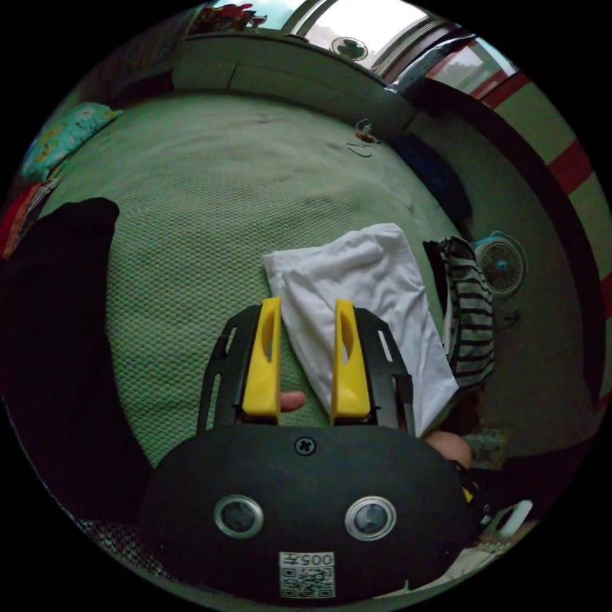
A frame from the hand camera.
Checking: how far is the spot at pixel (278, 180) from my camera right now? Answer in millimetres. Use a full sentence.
The spot at pixel (278, 180) sits 334 mm from the camera.
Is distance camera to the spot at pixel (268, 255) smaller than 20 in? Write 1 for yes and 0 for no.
1
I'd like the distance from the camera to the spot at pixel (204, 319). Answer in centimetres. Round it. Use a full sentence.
The spot at pixel (204, 319) is at a depth of 21 cm.
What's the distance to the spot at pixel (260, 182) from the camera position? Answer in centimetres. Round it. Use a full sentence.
The camera is separated from the spot at pixel (260, 182) by 31 cm.
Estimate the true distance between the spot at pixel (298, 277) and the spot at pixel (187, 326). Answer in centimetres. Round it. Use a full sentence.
distance from the spot at pixel (298, 277) to the spot at pixel (187, 326) is roughly 17 cm
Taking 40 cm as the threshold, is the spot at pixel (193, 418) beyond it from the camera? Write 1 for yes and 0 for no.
0
